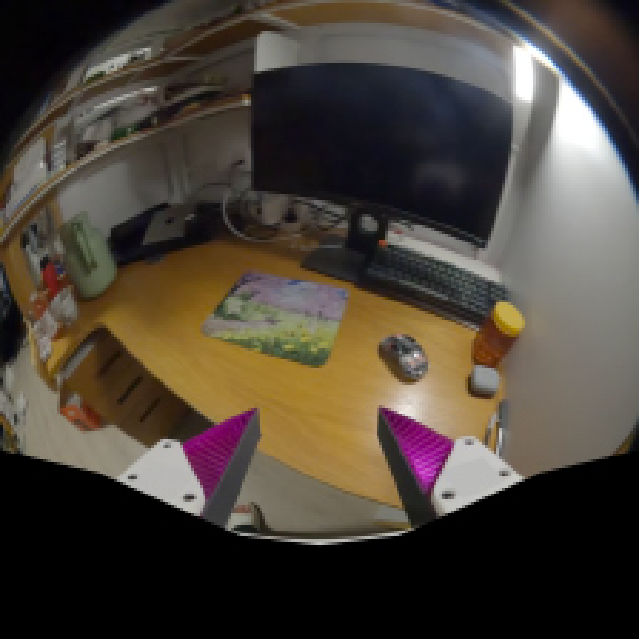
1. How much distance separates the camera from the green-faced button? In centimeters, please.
I'd need a view that shows the green-faced button, and this one doesn't.
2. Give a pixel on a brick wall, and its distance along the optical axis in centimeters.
I can't tell, because I don't see any brick wall.
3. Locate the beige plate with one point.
I'd need a view that shows the beige plate, and this one doesn't.
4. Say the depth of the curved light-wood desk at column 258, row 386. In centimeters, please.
39.7 cm.
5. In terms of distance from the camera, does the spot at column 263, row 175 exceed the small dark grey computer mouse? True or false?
True.
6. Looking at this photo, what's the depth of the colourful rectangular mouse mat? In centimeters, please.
51.1 cm.
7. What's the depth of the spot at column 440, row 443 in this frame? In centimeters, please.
10.3 cm.
